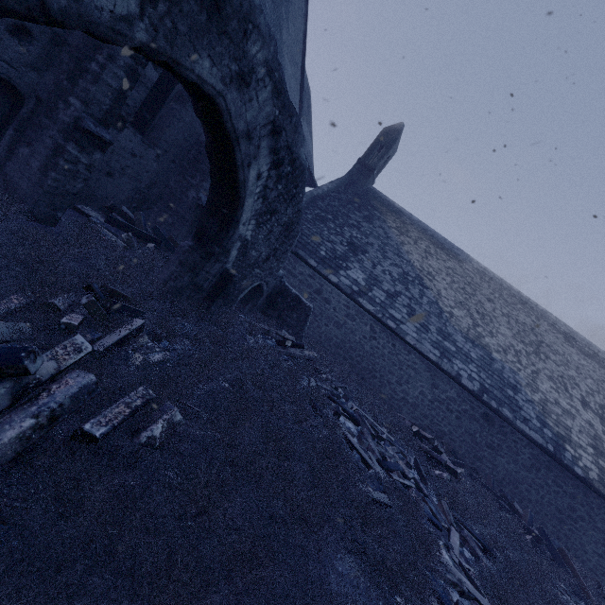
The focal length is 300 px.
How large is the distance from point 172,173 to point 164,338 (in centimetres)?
700

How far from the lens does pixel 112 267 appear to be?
5652 millimetres

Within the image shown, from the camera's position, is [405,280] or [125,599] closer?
[125,599]

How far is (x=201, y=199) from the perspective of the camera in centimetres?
986

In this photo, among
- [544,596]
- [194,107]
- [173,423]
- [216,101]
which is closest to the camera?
[173,423]

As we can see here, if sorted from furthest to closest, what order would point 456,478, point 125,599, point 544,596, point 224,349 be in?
1. point 456,478
2. point 544,596
3. point 224,349
4. point 125,599

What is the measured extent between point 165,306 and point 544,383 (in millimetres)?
15729

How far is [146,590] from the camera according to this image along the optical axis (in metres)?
1.99

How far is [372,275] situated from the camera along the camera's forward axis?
1394 cm

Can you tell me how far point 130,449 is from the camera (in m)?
2.79

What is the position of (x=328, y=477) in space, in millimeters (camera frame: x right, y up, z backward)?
(361, -2436, -4203)

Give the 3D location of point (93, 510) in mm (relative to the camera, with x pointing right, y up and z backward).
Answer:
(-1516, -1509, -2189)

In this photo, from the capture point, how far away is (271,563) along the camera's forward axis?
102 inches

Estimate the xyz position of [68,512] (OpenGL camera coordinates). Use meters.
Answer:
(-1.58, -1.42, -2.05)

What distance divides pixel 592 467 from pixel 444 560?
10.8m

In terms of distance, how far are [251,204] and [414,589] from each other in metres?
6.70

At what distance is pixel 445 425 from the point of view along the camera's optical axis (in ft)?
39.7

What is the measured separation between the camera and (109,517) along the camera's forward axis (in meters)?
2.24

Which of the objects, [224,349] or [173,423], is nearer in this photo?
[173,423]

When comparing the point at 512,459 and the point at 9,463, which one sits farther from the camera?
the point at 512,459

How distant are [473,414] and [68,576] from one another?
13275mm

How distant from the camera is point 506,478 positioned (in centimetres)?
1168

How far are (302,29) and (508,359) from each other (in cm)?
1776
